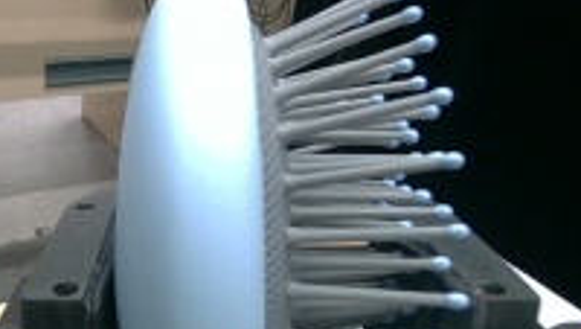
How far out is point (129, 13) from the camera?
1370 millimetres

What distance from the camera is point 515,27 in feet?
4.469

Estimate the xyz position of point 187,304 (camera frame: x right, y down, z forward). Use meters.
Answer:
(-0.012, 0.016, 0.070)

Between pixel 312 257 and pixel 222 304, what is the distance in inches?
1.01

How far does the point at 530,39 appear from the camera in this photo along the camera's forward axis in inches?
52.88

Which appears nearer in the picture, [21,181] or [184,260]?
[184,260]

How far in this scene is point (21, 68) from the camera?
4.195 feet

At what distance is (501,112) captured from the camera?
55.52 inches

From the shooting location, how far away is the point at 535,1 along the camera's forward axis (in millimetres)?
1321

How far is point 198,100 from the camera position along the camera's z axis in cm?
7.6

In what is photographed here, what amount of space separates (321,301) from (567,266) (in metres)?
1.349

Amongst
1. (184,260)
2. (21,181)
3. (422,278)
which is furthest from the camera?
(21,181)

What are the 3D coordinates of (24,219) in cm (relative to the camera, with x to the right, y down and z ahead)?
(-65.1, 13.4, 145.8)

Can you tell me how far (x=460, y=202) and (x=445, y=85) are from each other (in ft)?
0.871

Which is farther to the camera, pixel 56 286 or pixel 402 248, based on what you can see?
pixel 402 248

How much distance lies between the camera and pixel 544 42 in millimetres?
1317

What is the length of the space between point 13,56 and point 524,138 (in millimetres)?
1065

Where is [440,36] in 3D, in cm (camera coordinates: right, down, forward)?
(31.5, -27.5, 145.3)

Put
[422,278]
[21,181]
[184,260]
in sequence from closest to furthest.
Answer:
[184,260], [422,278], [21,181]

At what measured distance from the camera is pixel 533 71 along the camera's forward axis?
4.405 feet

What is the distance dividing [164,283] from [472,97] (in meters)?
1.455
